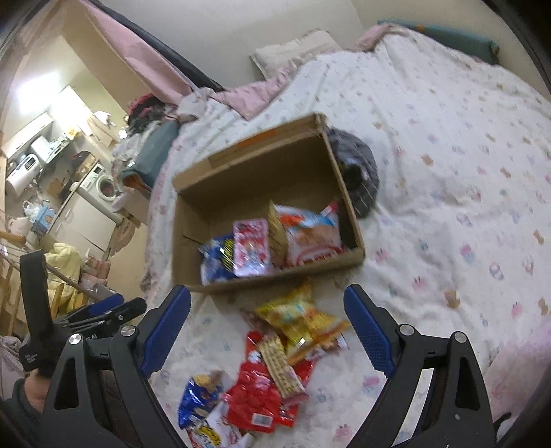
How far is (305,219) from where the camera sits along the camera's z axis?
0.279 metres

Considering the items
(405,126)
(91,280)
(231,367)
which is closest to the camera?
(231,367)

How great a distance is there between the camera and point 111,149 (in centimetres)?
228.7

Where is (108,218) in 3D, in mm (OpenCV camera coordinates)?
(-2095, -141, 2234)

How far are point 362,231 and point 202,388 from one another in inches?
12.86

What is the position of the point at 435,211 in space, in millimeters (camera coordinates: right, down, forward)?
(261, -28, 251)

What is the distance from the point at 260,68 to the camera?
1201mm

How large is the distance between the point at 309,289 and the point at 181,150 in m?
0.585

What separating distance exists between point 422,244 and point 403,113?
33.1 cm

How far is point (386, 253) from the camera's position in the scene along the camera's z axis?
0.878ft

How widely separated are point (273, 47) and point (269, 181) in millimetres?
1441

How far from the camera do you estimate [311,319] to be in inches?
8.81

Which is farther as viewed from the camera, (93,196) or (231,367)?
(93,196)

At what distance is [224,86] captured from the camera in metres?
1.326

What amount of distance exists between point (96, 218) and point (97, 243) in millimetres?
326

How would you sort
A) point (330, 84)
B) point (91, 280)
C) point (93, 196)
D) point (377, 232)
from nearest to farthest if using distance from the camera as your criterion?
point (377, 232)
point (330, 84)
point (91, 280)
point (93, 196)

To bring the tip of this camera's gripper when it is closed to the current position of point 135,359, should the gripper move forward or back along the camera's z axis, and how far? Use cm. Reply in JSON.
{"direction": "back", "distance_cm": 7.4}

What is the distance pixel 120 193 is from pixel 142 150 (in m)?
0.397

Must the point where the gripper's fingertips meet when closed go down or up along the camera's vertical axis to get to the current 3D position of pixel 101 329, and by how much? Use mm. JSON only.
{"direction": "down", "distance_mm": 53}

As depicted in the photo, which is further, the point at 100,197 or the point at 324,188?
the point at 100,197

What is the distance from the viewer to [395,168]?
1.059 ft

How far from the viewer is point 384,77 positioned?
1.716 ft

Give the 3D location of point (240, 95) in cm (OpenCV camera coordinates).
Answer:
(-12.0, -60.6, 81.8)

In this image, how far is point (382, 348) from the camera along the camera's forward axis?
0.064 m

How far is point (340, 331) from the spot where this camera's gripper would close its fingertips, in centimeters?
16.2

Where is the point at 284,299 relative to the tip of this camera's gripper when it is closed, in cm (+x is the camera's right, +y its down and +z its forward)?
(2.1, 5.1, 12.6)

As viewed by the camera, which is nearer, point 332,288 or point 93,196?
point 332,288
